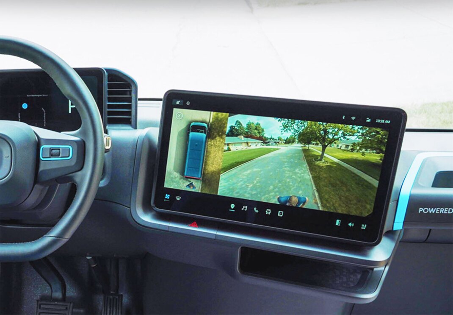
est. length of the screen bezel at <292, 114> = 0.378 m.
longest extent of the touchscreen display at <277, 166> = 0.367 m.
